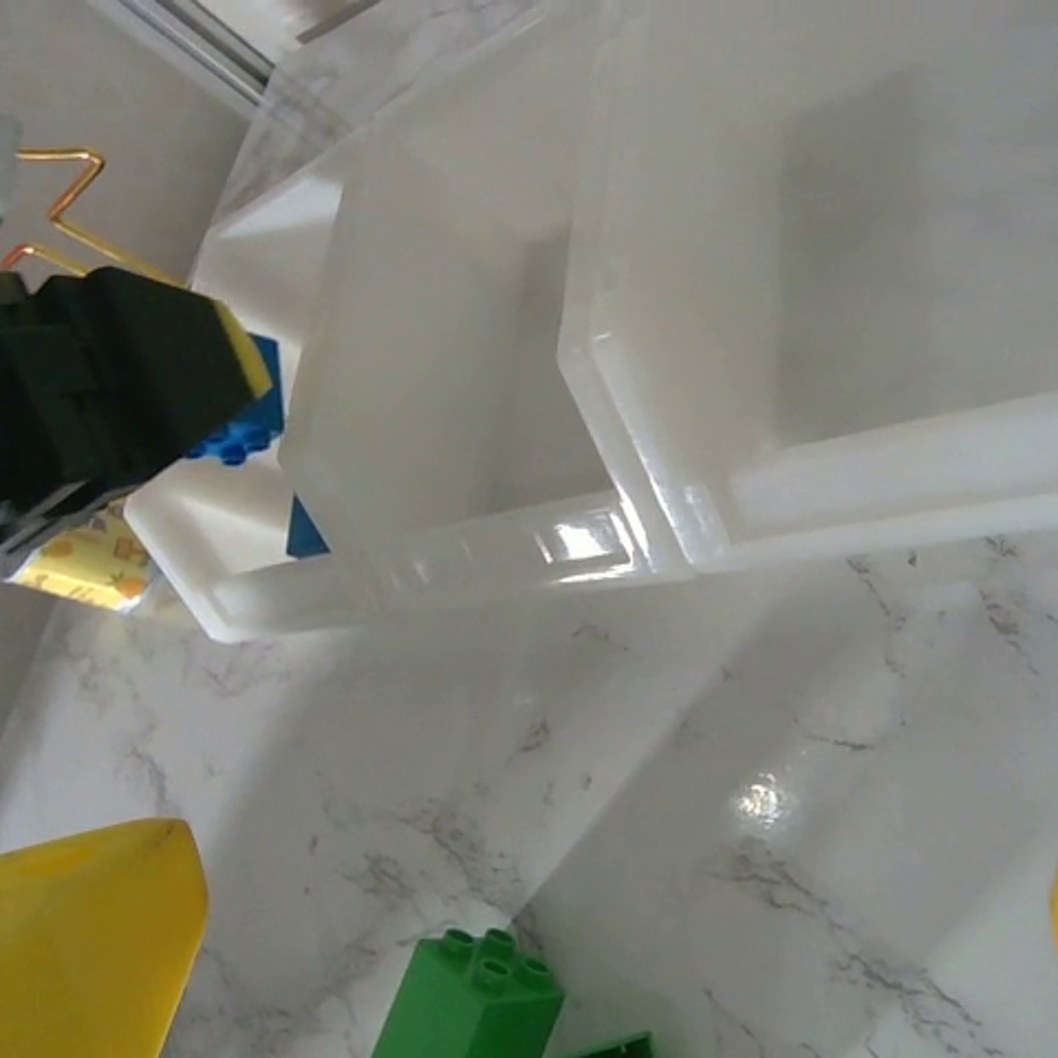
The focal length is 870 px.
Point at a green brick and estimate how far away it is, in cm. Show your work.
Position in the image: (472, 995)
Edges: (397, 992), (563, 992)
Apparent size = 563 - 397 = 166 px
True size ≈ 4.5 cm
Depth = focal length × true size / apparent size = 870 × 4.5 / 166 = 23.6 cm
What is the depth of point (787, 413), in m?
0.258
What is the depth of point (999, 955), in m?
0.182
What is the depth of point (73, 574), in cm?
46.5
